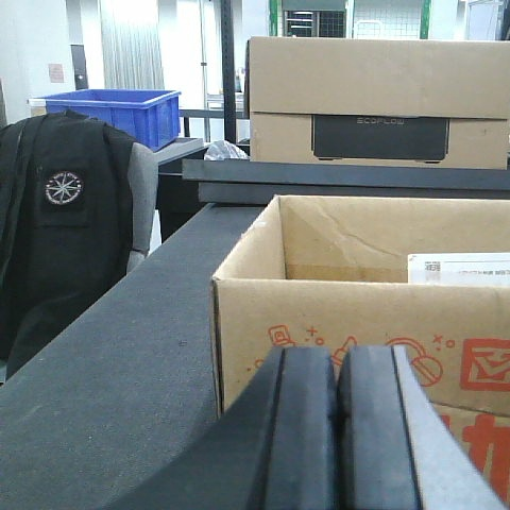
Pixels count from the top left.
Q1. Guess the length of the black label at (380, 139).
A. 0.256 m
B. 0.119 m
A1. A

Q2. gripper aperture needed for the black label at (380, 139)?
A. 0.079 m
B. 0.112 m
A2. A

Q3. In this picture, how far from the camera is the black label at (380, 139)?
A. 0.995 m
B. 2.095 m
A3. A

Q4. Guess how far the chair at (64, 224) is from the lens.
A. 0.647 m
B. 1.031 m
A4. B

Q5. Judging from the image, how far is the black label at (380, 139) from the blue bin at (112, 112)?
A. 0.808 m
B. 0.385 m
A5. A

